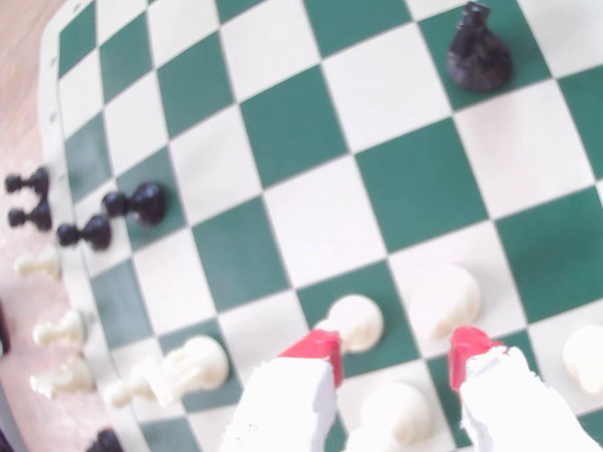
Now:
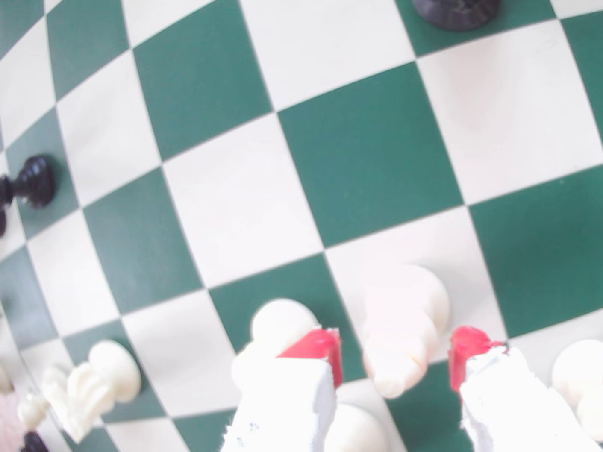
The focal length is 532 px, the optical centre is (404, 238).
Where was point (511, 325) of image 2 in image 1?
[530, 313]
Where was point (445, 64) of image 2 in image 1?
[474, 117]
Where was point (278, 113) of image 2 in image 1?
[355, 155]
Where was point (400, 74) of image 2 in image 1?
[442, 127]
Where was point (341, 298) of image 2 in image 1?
[400, 293]
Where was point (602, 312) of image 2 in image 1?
[602, 302]
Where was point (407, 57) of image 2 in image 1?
[446, 114]
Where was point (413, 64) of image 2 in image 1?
[451, 119]
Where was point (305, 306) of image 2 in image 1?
[373, 300]
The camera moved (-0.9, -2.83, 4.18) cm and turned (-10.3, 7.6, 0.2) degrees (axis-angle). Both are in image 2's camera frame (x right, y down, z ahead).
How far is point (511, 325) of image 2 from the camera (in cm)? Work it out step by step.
Same point in image 1: (530, 313)
Lens distortion: small
With the camera's turn undone = (530, 313) rotated by (10.3, -7.6, -0.2) degrees = (456, 216)
Parallax in y = 216 − 325 = -109 px
Pixels from centre = 216 − 238 = -22 px
Depth = (focal length × move down − pixels from centre × move ahead) ÷ parallax = (532 × (-2.83) − (-22) × 4.18) ÷ (-109) = (-1505.56 − (-91.96)) ÷ (-109) = -1413.6 ÷ (-109) = 13.0 cm
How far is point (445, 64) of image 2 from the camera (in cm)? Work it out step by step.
Same point in image 1: (474, 117)
Lens distortion: too large to triangulate
Estimated depth ≈ 11.8 cm
